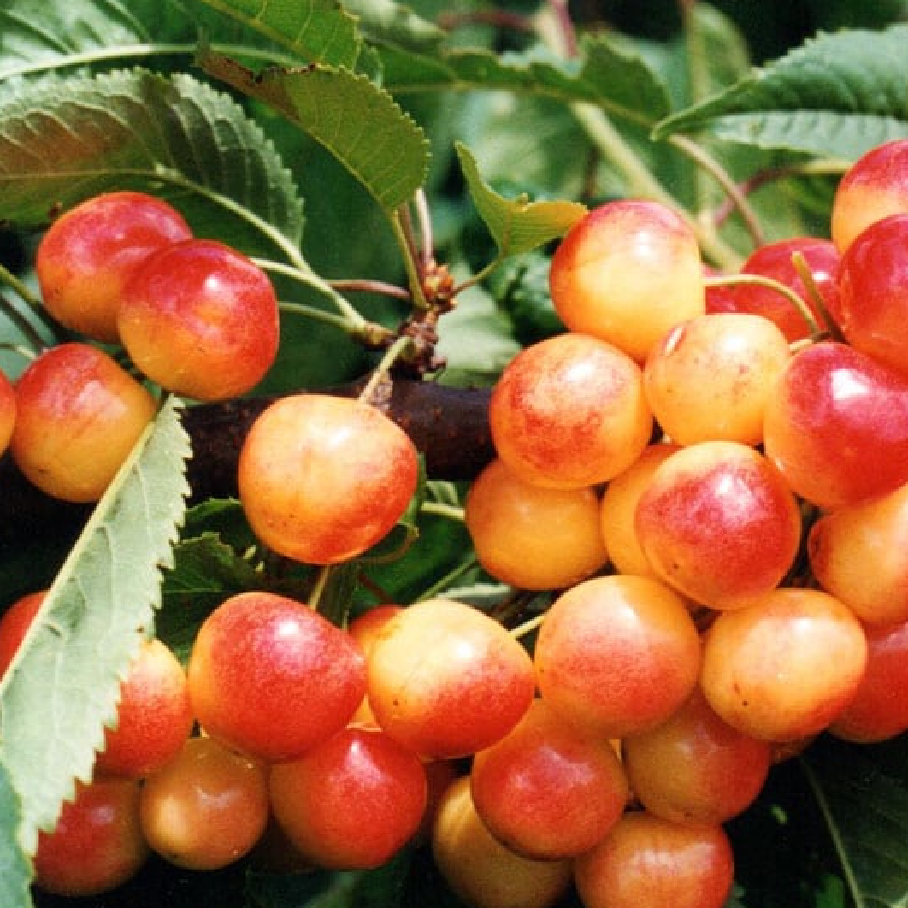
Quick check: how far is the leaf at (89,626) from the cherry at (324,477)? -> 3.1cm.
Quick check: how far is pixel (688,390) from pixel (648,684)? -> 3.5cm.
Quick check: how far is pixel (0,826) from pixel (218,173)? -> 10.7cm.
